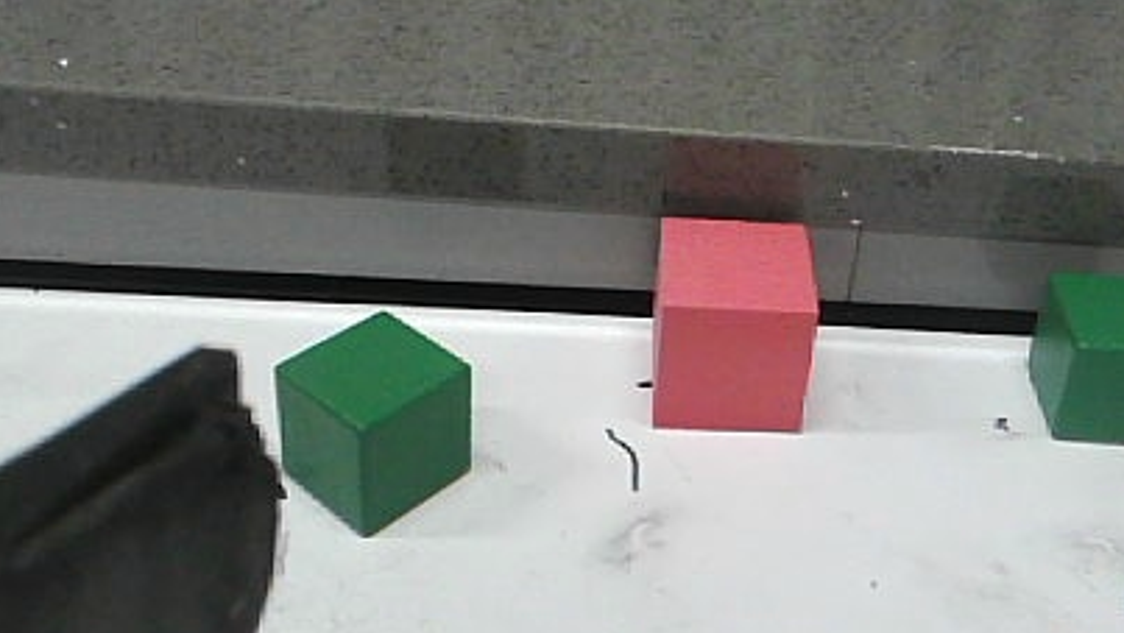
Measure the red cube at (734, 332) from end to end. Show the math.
True size: about 8.1 cm
Edges: (731, 427), (738, 220)
Size in the image = sqrt((738 - 731)^2 + (427 - 220)^2) = 207 px
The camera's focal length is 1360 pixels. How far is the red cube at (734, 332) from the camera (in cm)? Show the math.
Distance = focal length * true size / size in the image = 1360 * 8.1 / 207 = 53.2 cm
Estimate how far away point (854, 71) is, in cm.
61.0
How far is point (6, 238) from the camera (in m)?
0.568
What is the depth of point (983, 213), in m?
0.572
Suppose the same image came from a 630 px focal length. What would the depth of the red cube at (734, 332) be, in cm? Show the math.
Distance = focal length * true size / size in the image = 630 * 8.1 / 207 = 24.7 cm
